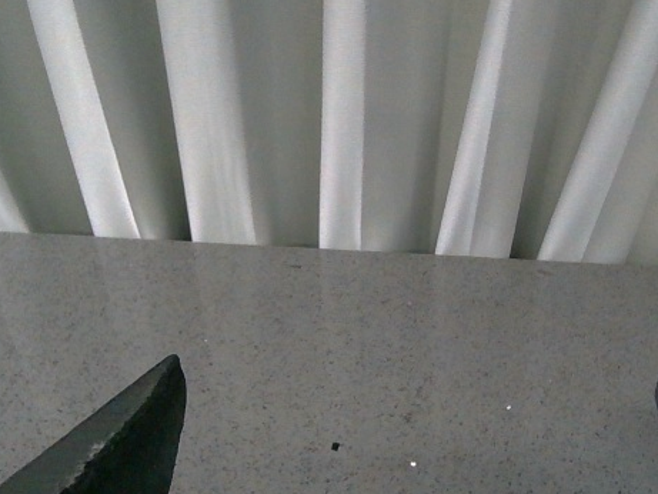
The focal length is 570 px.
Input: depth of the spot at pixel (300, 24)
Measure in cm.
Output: Approximately 55cm.
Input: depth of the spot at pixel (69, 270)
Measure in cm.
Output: Approximately 64cm.
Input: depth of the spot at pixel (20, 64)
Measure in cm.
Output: Approximately 62cm.
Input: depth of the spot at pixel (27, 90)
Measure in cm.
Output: Approximately 63cm.
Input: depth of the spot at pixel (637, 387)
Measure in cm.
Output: Approximately 47cm.
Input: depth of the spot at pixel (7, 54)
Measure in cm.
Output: Approximately 61cm.
